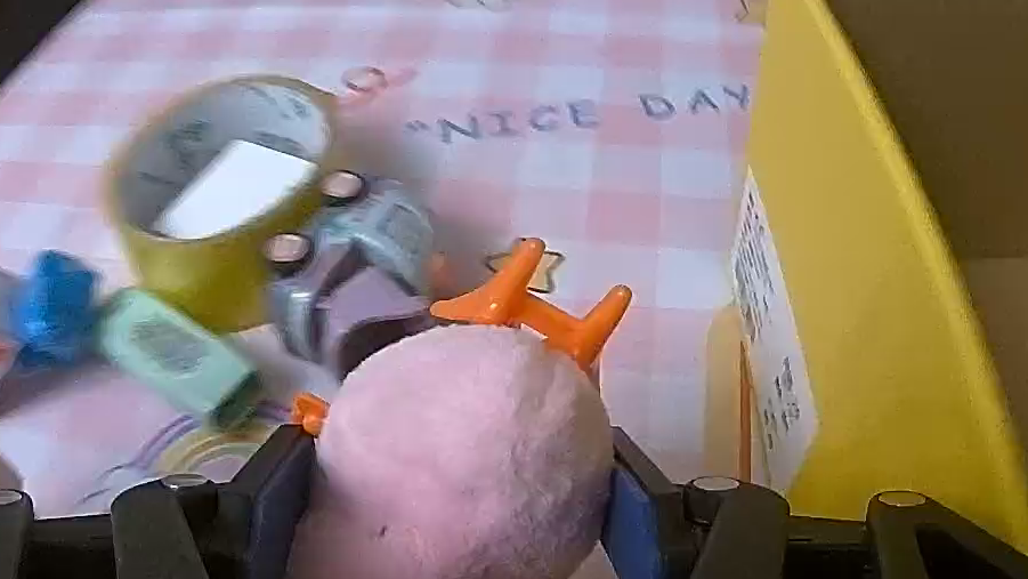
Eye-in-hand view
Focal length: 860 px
### Could you tell me whether the green tube would fit into a gap 1 cm wide? Write 1 for yes and 0 for no.
0

### between the open yellow cardboard box and the purple toy car which is further from camera
The purple toy car, I'd say.

### Could you estimate how far the yellow tape roll is from the camera? Give it in centimeters. A rough figure will do.
29 cm from the camera.

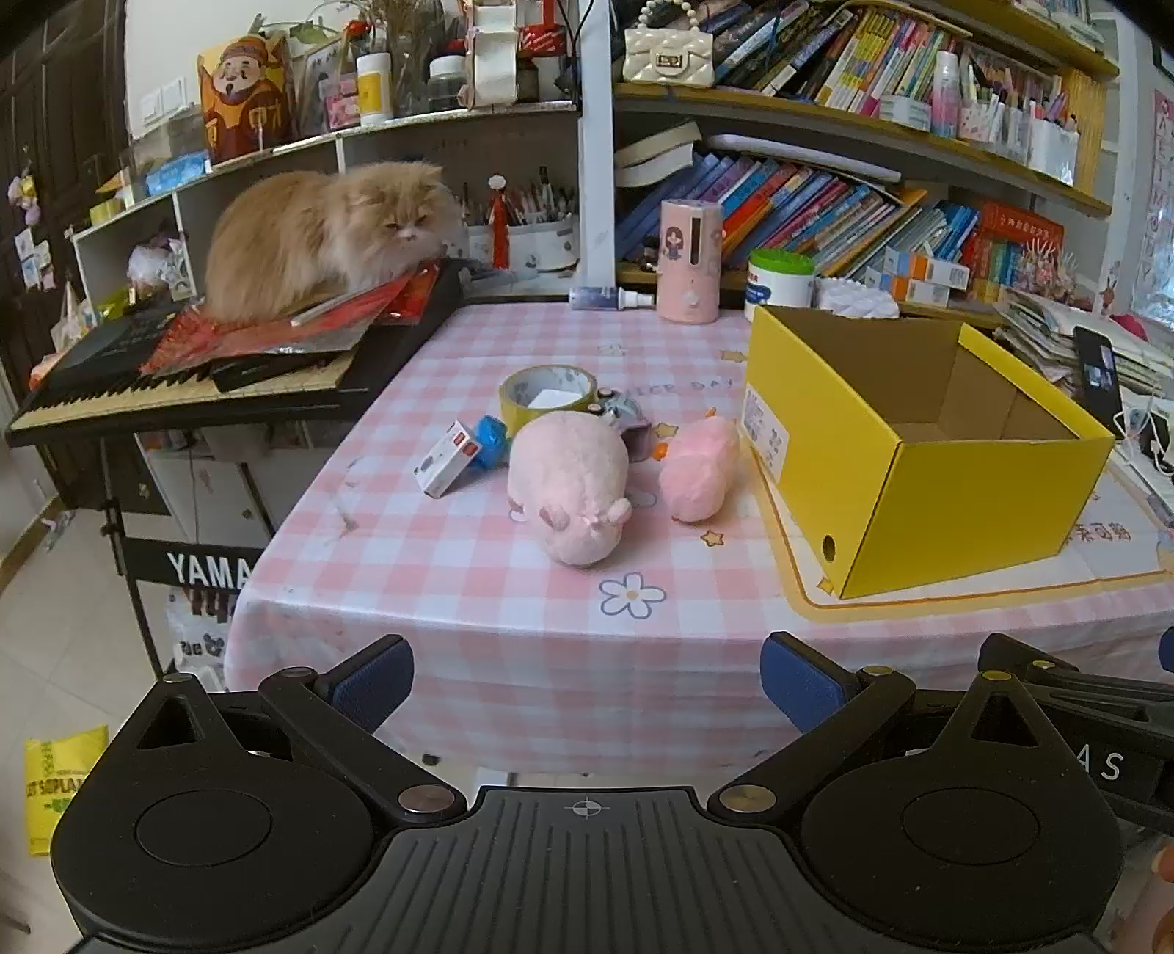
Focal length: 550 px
### between the spray bottle and the big pink plush pig which is further from camera
The spray bottle, I'd say.

### Could you estimate how far the open yellow cardboard box is from the camera? Give it in centimeters. A rough figure will do.
28 cm from the camera.

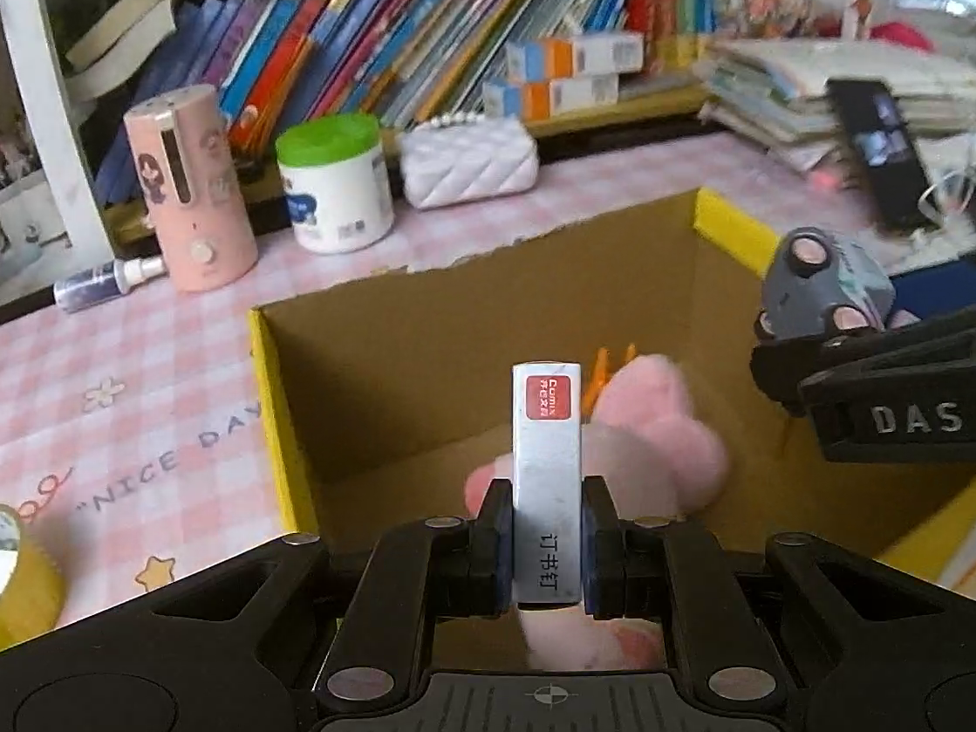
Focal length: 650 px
### between the open yellow cardboard box seen at column 282, row 423 and the white staple box seen at column 544, row 475 which is further from camera
The open yellow cardboard box, I'd say.

### Could you estimate how far the pink plush toy is from the camera? Give it in centimeters. A rough figure will do.
29 cm from the camera.

